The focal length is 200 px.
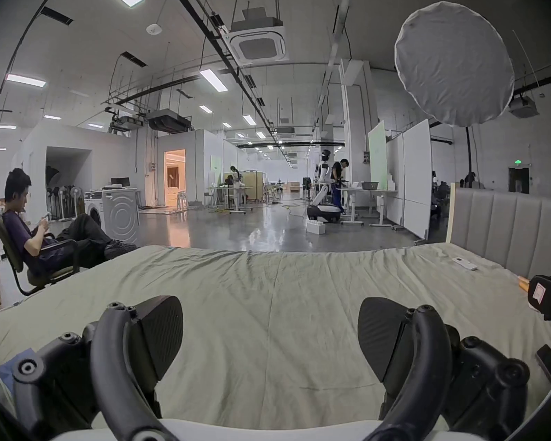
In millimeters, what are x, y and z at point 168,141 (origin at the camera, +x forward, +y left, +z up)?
(6591, 4239, 3088)

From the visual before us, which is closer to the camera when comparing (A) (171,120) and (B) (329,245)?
(B) (329,245)

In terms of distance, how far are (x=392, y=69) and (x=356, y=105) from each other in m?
2.201

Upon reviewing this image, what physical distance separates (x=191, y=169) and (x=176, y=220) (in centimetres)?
284.5

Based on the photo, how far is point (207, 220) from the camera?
183.19 inches

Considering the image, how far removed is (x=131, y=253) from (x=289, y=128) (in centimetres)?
763.8

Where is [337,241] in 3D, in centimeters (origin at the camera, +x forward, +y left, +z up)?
(282.4, -91.8, -31.9)

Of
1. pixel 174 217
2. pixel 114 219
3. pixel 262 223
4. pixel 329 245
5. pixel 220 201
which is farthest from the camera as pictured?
pixel 220 201

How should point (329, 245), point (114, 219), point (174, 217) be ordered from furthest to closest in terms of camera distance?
point (174, 217), point (329, 245), point (114, 219)

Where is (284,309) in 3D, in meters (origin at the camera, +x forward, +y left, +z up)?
(0.549, -0.028, -0.264)

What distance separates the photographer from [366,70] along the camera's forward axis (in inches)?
191.02

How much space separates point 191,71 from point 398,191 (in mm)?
6676

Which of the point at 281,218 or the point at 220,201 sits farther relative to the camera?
the point at 220,201

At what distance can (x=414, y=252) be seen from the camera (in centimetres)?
88.8

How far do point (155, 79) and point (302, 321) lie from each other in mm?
7820

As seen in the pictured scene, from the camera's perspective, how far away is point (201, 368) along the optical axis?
31.6 cm

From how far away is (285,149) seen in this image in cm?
721.4

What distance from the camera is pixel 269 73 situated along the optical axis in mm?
5535

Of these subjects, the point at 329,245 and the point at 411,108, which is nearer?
the point at 329,245

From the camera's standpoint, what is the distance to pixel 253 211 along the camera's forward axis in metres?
5.920

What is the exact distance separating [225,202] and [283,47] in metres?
4.928

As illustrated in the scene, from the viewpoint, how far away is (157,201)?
6.865 m

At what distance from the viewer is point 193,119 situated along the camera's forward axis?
260.34 inches
